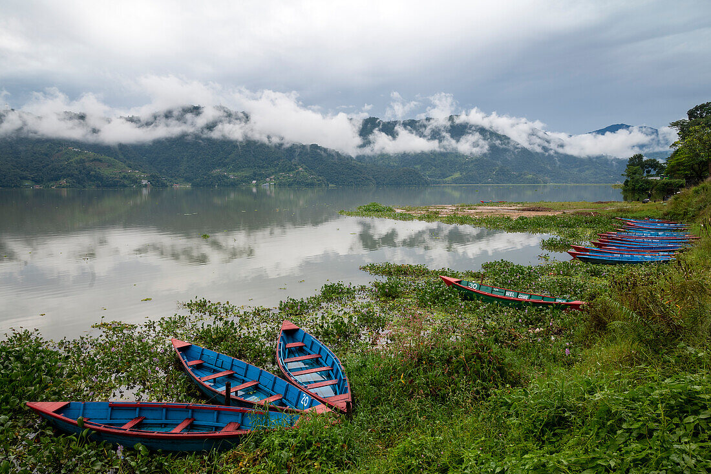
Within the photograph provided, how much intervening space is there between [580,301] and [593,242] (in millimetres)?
15184

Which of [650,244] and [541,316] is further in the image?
[650,244]

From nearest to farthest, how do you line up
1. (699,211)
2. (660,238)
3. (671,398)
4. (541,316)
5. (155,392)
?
(671,398) → (155,392) → (541,316) → (660,238) → (699,211)

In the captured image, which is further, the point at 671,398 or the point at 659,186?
the point at 659,186

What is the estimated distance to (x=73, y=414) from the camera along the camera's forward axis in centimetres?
718

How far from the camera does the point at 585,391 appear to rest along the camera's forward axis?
523cm

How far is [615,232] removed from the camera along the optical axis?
3020 centimetres

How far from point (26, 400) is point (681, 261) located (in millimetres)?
19495

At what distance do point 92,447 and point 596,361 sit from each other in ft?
32.9

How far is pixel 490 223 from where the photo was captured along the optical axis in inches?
1558

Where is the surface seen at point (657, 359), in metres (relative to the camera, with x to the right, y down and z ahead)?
(5.36, 2.18, 6.27)

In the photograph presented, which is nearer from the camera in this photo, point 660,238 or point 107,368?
point 107,368

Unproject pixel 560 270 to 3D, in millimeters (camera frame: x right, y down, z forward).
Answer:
(11173, 1818, 19250)

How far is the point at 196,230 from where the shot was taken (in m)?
37.8

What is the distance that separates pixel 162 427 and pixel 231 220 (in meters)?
40.7

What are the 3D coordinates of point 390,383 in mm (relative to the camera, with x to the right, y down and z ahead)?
(802, 3409, 8172)

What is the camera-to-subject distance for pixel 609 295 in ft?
37.1

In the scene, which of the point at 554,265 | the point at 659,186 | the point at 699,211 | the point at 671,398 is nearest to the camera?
the point at 671,398

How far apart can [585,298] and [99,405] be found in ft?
51.5

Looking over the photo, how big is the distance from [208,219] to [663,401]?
49409 millimetres

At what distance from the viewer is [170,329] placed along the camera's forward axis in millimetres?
12828

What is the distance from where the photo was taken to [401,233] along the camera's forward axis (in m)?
35.2

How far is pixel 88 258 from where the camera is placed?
2405 cm
